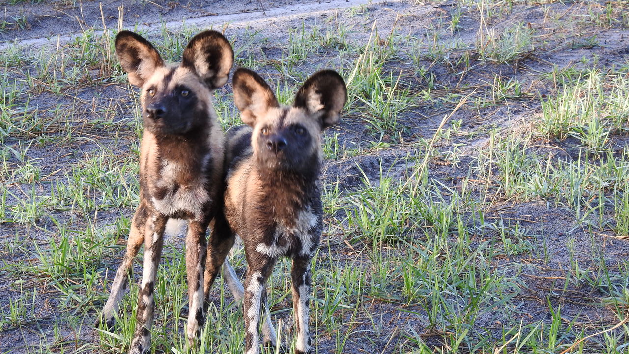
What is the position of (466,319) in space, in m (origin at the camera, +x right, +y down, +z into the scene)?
(0.76, 0.72, 6.59)

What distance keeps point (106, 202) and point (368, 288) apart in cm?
239

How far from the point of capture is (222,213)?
641 centimetres

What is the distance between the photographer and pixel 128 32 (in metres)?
6.29

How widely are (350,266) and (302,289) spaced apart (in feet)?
4.39

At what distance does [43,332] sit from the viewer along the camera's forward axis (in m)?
6.61

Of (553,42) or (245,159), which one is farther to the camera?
(553,42)

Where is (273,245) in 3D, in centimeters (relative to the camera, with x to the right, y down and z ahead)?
(-18, 30, 571)

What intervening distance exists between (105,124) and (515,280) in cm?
461

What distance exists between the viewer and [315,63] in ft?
41.1

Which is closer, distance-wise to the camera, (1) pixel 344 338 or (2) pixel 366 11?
(1) pixel 344 338

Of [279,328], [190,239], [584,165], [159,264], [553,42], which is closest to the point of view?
[279,328]

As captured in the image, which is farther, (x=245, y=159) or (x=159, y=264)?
(x=159, y=264)

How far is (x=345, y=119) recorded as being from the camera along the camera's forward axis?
36.3 ft

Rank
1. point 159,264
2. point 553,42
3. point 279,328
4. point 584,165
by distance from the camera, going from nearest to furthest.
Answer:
point 279,328, point 159,264, point 584,165, point 553,42

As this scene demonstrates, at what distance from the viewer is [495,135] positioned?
32.9 feet

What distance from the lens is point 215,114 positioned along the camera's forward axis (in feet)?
21.2

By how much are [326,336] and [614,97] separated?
5.32 meters

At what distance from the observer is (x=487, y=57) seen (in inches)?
502

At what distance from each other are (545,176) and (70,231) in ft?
10.9

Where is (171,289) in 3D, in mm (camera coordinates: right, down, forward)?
(-755, 594, 6914)

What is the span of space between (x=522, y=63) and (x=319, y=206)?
23.8 feet

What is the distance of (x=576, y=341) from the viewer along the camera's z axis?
18.6 ft
